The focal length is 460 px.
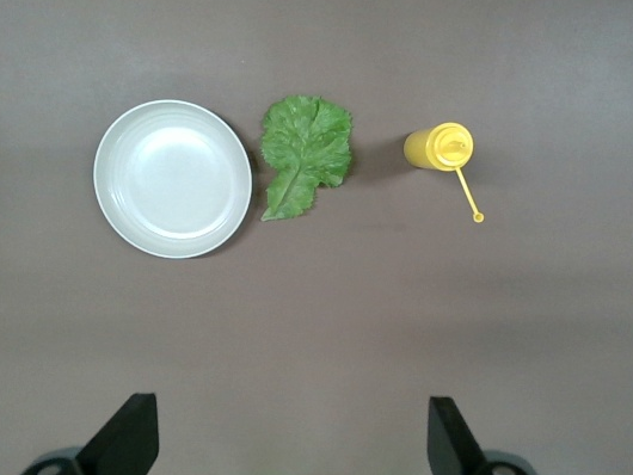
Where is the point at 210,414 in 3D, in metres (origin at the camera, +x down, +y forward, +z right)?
(0.257, 0.669, -0.153)

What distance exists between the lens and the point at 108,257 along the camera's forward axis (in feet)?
2.068

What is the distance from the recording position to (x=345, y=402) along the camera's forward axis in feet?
2.164

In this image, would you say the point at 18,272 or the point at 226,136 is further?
the point at 18,272

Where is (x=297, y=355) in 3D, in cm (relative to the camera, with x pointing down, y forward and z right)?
(16.5, 64.9, -2.6)

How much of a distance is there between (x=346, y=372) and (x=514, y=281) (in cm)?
26.4

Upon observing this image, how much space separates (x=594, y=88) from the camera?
1.879 feet

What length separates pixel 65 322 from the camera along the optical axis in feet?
2.129

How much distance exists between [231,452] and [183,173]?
1.344 feet

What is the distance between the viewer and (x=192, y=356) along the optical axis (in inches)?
25.72

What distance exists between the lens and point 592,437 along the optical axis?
65.9cm

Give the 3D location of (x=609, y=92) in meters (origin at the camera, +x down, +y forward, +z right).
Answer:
(-0.184, 0.573, 0.372)

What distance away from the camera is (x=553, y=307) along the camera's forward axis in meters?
0.626

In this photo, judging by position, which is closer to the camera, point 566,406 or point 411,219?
point 411,219

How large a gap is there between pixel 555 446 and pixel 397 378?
0.261 metres

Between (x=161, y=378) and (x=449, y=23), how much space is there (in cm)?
61.2

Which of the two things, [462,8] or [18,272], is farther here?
[18,272]

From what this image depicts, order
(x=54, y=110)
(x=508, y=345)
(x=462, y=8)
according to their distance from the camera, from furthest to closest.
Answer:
1. (x=508, y=345)
2. (x=54, y=110)
3. (x=462, y=8)

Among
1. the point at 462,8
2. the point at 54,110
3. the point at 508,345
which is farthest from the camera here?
the point at 508,345

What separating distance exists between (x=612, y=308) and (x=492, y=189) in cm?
24.2

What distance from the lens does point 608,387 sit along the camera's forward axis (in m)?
0.644

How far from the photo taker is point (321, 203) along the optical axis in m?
0.611

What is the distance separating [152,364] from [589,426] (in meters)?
0.637
